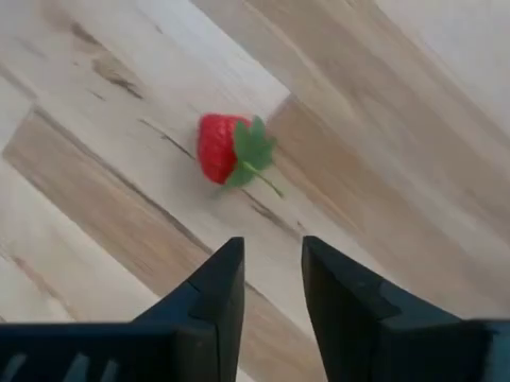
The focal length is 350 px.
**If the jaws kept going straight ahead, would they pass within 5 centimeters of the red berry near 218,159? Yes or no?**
yes

